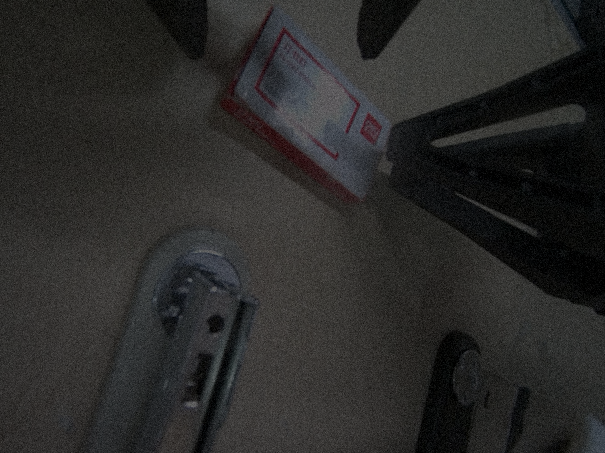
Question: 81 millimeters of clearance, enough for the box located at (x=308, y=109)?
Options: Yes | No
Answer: Yes

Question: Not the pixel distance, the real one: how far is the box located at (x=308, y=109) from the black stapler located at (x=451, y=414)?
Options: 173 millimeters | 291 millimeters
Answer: 173 millimeters

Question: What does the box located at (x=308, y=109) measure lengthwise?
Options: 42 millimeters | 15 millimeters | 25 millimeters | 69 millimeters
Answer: 69 millimeters

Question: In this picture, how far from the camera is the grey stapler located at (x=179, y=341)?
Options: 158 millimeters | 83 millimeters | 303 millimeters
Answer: 83 millimeters

